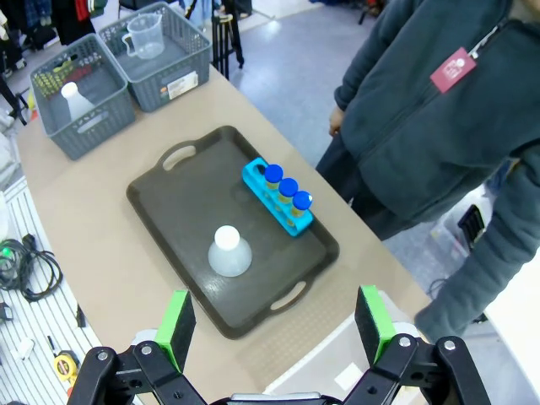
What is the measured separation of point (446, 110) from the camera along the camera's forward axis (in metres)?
0.421

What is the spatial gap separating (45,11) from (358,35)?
2.376 m

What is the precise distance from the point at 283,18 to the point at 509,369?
3187mm

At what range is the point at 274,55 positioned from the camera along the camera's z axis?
6.883ft

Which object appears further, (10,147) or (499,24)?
(10,147)

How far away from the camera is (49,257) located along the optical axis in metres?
0.668

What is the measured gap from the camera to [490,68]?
0.327 metres

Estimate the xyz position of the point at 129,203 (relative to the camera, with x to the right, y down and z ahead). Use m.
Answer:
(-0.309, -0.009, 0.622)

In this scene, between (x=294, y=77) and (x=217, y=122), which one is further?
(x=294, y=77)

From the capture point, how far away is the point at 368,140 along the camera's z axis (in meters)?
0.612

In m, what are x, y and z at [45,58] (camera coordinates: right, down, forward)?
(-1.963, -1.296, 1.911)

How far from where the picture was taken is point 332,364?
21.10 inches

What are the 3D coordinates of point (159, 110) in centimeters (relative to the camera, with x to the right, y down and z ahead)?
(-28.2, -24.6, 72.0)

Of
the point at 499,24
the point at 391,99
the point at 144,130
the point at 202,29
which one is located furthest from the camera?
the point at 202,29

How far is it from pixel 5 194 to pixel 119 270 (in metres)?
0.596

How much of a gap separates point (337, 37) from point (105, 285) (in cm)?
251.6

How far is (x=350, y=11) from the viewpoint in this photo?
2490 mm

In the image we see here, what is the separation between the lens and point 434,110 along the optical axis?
442 mm

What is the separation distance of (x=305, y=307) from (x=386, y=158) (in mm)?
337

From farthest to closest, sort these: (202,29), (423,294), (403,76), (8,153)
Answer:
(202,29) → (8,153) → (423,294) → (403,76)

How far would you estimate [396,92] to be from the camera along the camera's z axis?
50.1 cm

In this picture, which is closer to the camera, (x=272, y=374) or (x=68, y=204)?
(x=272, y=374)

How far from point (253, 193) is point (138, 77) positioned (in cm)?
48.3
